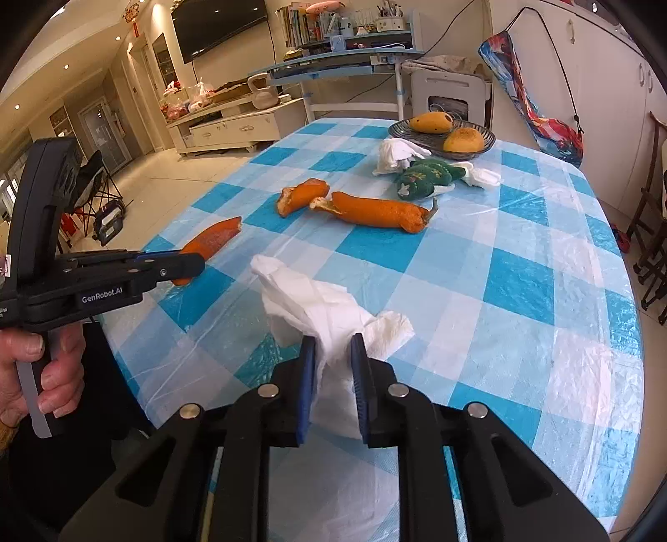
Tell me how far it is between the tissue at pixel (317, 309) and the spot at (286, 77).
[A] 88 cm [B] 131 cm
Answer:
[B]
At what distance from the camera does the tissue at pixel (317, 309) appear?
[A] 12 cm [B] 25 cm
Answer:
[A]
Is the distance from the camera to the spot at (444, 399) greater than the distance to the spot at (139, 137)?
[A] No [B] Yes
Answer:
[A]
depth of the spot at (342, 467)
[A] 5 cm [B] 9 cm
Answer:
[B]
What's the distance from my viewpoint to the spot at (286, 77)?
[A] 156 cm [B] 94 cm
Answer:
[B]
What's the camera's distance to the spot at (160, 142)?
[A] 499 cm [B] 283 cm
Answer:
[B]
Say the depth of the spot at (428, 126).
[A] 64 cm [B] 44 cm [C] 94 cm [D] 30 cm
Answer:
[D]
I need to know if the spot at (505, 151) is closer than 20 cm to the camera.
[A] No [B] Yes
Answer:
[A]
